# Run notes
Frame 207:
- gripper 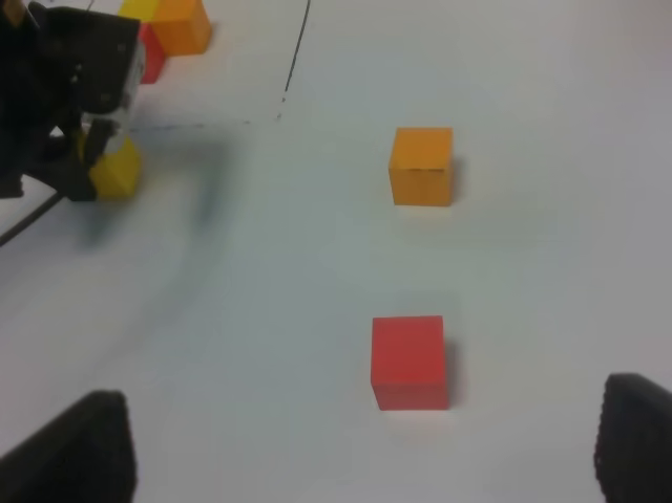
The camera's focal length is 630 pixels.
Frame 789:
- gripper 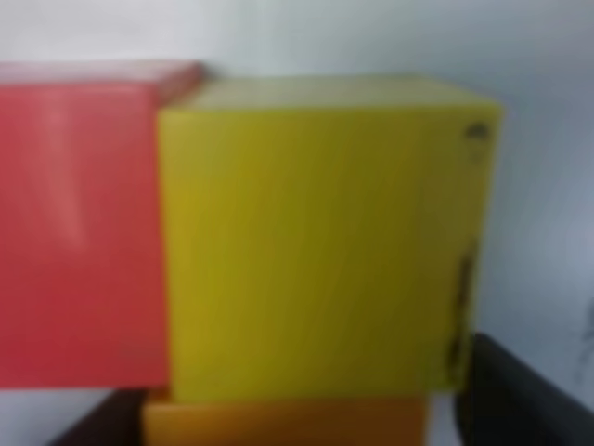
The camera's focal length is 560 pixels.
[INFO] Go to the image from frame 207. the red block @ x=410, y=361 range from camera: 13.7 inches
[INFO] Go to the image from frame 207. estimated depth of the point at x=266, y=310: 17.1 inches
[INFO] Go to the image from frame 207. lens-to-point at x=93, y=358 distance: 17.2 inches
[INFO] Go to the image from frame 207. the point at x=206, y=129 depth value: 22.4 inches
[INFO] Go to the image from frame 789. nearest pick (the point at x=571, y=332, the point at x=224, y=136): the point at x=224, y=136
